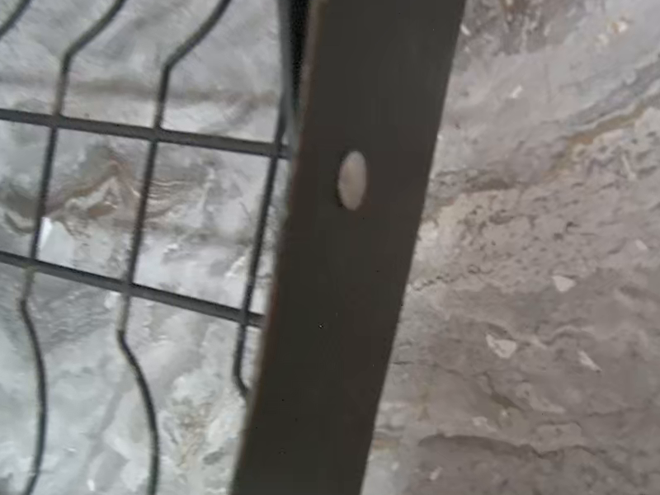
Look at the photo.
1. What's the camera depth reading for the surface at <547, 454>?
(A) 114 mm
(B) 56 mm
(A)
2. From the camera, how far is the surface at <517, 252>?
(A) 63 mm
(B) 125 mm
(B)
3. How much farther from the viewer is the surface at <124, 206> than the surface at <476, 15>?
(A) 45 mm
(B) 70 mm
(A)
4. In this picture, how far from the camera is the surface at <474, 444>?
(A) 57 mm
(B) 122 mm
(B)
